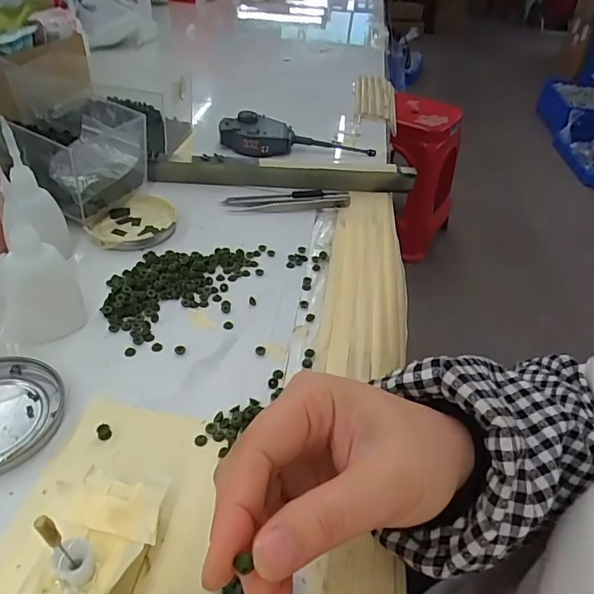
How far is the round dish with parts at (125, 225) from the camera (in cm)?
43.7
